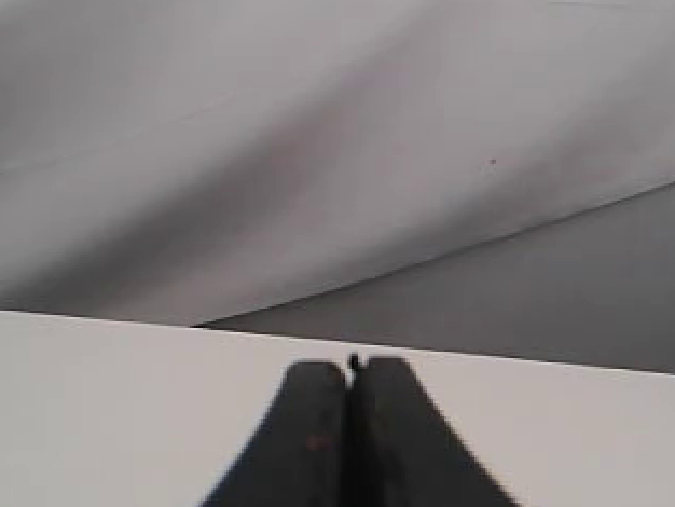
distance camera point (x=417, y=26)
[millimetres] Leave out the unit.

896

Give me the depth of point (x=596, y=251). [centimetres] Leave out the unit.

99.0

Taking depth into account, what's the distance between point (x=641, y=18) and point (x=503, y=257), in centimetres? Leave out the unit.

24.5

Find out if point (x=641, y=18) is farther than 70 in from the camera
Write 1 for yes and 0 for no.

0

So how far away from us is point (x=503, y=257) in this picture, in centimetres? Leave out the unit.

98.4

